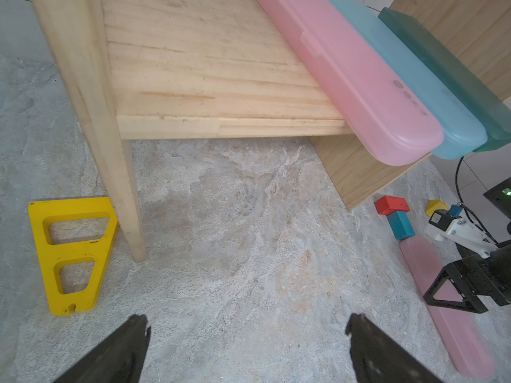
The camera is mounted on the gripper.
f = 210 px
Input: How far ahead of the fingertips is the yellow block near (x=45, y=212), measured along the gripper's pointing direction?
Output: 6.1 in in the pointing direction.
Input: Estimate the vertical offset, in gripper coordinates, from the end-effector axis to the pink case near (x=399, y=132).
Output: In the gripper frame, the vertical correction needed to align with the pink case near (x=399, y=132) is 2.4 in up.
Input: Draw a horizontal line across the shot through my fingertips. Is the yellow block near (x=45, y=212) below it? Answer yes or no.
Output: No.
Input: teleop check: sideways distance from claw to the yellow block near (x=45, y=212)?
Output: 9.3 in to the left to line up with the yellow block near (x=45, y=212).
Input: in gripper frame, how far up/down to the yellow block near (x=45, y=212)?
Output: The gripper's vertical error to the yellow block near (x=45, y=212), expressed in its own frame, is 1.3 in down.
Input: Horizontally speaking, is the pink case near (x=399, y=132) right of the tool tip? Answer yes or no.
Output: yes
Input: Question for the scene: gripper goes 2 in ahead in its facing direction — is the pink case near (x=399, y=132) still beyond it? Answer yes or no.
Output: yes
